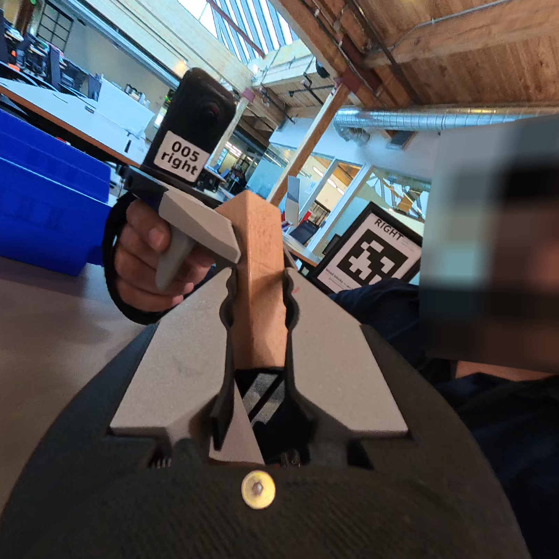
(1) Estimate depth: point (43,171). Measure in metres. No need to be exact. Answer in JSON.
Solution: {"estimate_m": 0.40}
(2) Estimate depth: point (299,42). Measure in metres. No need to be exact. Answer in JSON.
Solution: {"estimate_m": 4.96}
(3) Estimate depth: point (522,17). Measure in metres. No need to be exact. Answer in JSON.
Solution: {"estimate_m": 2.54}
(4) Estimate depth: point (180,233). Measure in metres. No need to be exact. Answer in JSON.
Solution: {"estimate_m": 0.16}
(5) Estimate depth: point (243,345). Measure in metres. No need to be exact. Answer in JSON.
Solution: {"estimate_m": 0.13}
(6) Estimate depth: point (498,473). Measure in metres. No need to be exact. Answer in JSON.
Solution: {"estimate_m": 0.29}
